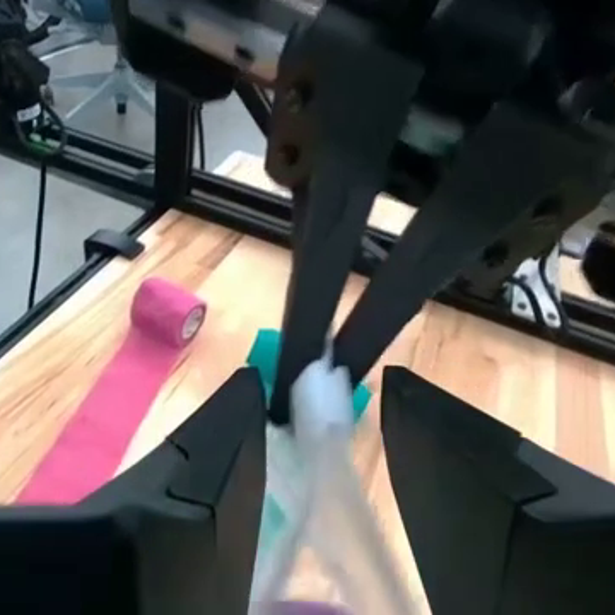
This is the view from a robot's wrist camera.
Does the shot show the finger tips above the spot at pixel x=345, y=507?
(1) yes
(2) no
(1) yes
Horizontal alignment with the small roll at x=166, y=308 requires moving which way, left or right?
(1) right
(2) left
(2) left
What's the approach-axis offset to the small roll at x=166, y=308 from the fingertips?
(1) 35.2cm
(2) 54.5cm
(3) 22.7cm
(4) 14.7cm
(1) 35.2cm
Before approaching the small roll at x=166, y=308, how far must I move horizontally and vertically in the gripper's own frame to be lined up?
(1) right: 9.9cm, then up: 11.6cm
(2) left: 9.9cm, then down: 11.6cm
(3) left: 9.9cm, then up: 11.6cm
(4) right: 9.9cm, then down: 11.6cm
(2) left: 9.9cm, then down: 11.6cm
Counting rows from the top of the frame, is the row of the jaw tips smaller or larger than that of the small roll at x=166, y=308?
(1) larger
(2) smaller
(1) larger
